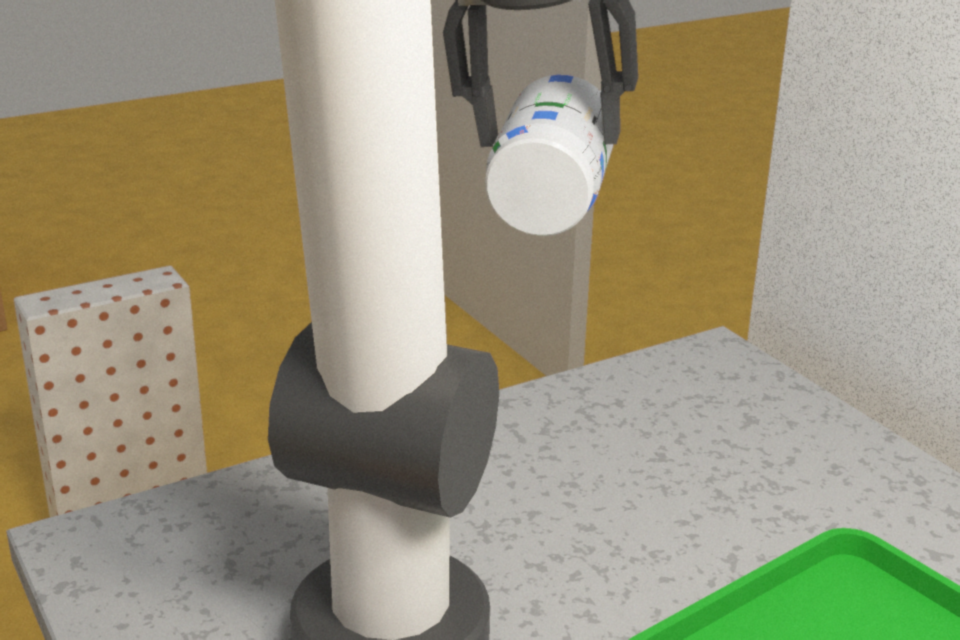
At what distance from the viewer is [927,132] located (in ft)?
3.323

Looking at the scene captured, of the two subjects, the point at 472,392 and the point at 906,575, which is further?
the point at 906,575

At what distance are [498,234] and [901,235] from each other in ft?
6.734

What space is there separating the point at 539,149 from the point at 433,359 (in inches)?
9.98

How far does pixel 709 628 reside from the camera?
830mm

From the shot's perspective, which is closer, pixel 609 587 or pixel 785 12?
pixel 609 587

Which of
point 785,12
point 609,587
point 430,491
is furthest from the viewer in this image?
point 785,12

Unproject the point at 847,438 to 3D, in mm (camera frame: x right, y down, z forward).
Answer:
(300, 97, 1044)

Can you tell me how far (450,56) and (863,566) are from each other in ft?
1.516

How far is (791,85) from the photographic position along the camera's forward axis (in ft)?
3.715

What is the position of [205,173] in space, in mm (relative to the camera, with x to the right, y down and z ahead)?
(-899, -480, 4192)

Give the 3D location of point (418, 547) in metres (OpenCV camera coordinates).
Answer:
(-0.036, 0.132, 0.743)

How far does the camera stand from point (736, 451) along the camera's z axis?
1.024 meters

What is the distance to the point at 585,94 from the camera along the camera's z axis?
0.957 meters

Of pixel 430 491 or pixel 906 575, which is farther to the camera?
pixel 906 575

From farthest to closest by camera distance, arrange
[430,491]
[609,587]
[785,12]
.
1. [785,12]
2. [609,587]
3. [430,491]

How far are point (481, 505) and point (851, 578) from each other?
10.52 inches

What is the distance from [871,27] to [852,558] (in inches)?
17.02

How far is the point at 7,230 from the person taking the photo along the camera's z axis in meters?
3.750

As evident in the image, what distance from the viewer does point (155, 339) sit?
2.229m

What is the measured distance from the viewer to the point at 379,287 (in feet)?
2.128

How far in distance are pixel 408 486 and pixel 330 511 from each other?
78 millimetres

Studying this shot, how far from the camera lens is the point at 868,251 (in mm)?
1096
